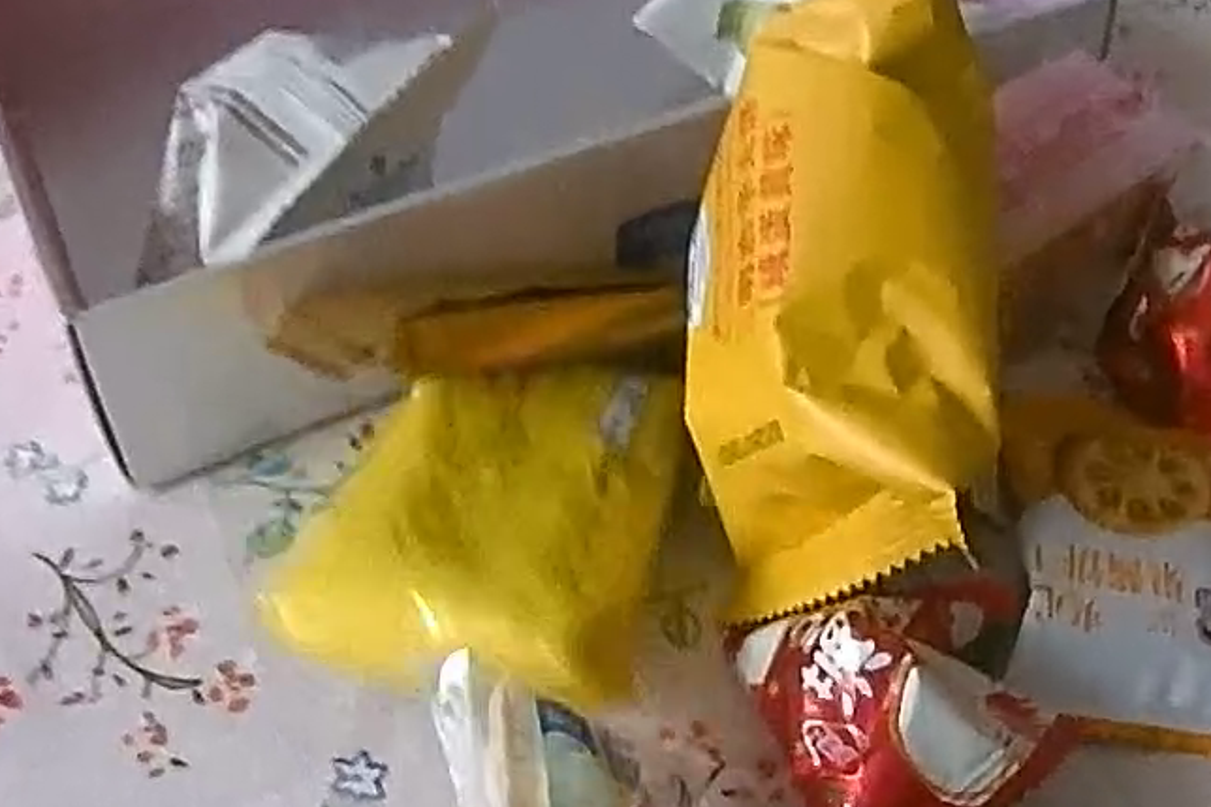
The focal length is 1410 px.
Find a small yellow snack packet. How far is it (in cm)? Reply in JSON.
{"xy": [847, 251], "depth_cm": 20.6}
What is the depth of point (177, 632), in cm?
24.9
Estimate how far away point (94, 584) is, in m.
0.26
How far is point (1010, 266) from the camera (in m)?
0.25
